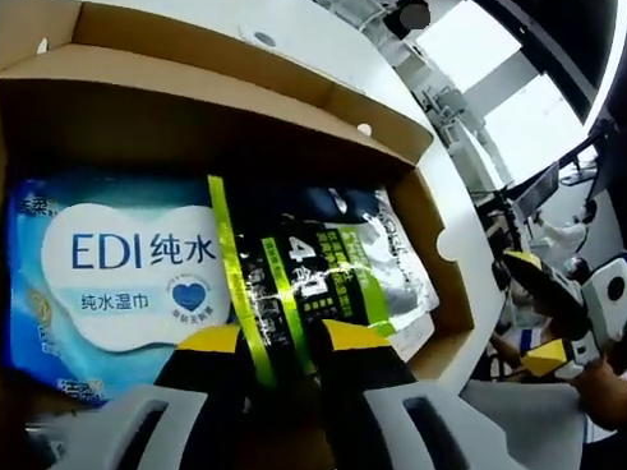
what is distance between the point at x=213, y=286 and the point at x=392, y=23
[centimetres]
376 cm
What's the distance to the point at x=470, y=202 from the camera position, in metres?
0.73 m
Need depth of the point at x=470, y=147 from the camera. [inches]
76 in
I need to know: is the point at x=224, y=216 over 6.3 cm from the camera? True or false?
true
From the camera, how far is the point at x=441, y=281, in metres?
0.21 m
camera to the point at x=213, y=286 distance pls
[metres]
0.13 m
